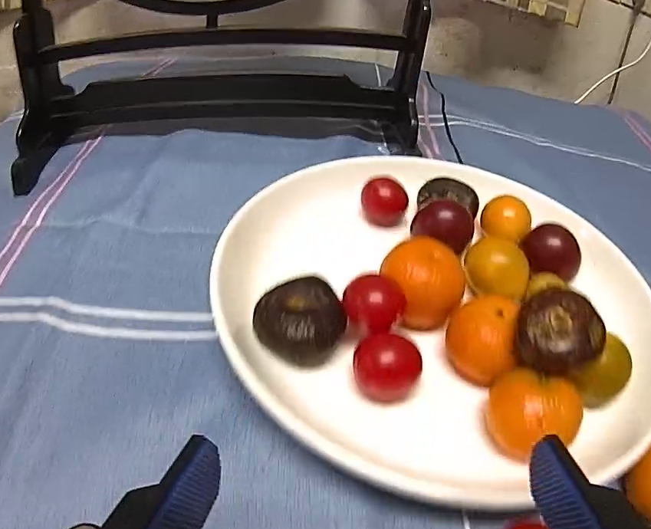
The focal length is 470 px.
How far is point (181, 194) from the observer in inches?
13.47

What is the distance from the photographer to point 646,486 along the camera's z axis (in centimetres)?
15.6

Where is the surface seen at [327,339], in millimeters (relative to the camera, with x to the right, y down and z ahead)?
(1, 33, 209)

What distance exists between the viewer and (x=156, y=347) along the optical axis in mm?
232

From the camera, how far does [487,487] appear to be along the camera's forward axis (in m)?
0.168

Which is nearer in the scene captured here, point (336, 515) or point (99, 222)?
point (336, 515)

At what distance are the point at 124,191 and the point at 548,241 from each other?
11.91 inches

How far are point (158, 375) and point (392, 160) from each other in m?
0.216

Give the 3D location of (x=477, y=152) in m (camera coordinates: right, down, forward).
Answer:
(0.147, -0.114, 0.442)

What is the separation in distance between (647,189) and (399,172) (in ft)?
1.032

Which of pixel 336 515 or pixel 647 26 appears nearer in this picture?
pixel 336 515

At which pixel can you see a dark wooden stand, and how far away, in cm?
[228,99], 39.6 cm

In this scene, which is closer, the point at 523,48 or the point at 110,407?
the point at 110,407

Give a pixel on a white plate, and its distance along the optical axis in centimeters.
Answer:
(297,215), 29.6 centimeters

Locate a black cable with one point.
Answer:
(444, 116)

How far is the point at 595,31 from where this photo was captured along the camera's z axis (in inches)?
36.50

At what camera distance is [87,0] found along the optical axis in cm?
91.6

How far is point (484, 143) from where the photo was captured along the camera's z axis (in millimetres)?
458

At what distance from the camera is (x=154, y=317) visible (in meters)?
0.248

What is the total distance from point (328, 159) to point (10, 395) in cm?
30.3
